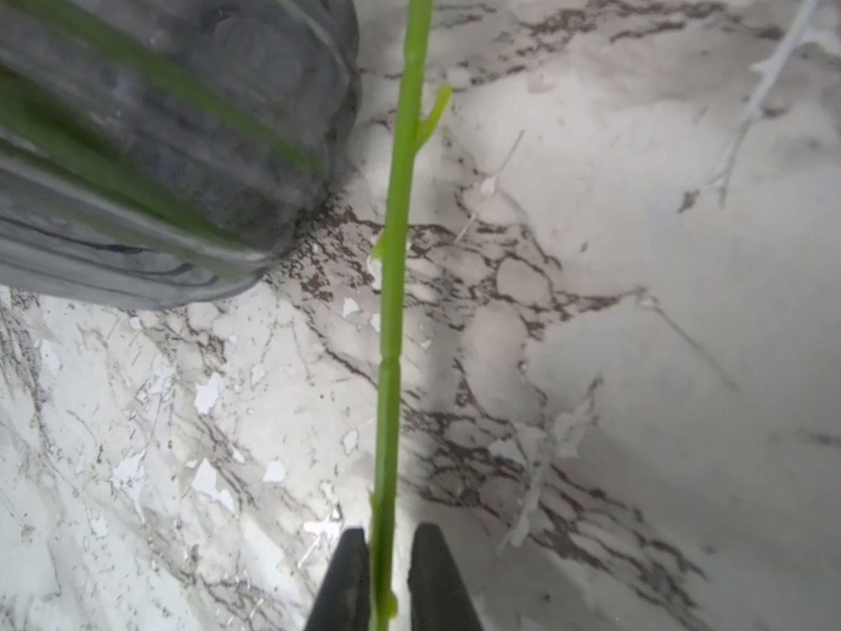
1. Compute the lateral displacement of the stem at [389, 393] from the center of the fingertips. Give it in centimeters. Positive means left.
-0.2
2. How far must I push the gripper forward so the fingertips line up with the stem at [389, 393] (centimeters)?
2.5
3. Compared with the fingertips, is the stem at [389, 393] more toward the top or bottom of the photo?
top
